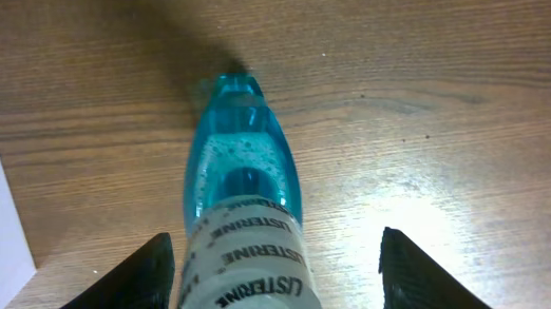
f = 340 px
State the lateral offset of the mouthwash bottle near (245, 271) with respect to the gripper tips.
Best guess: 0.004 metres to the left.

